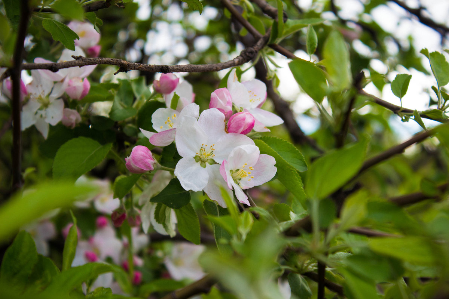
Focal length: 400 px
longest extent of the white petal at pixel (217, 185) (cm): 2.3
the apple blossom at pixel (205, 152) grip opening (cm): 4.2
lens-to-small green leaflet at pixel (60, 33) distance (cm): 23.1
the white petal at pixel (217, 185) measured width (cm): 1.5
breadth of the blossom cluster at pixel (211, 137) (cm): 7.2
